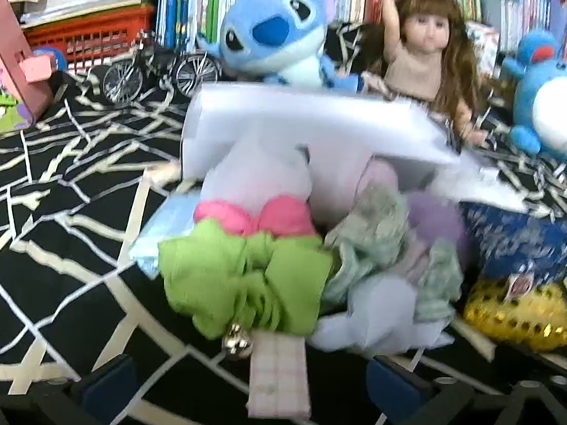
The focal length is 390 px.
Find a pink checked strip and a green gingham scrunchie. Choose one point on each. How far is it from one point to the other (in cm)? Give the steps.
Pink checked strip: at (278, 379), depth ≈ 16.2 cm
Green gingham scrunchie: at (380, 234), depth ≈ 18.5 cm
Offset across the image ≈ 8.3 cm
Depth offset = 18.5 − 16.2 = 2.3 cm
Straight-line distance = √(offset across the image² + depth offset²) = √(8.3² + 2.3²) = 8.6 cm
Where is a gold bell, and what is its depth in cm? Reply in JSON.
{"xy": [237, 340], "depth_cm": 16.9}
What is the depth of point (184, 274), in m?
0.163
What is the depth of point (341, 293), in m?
0.182
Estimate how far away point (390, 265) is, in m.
0.187
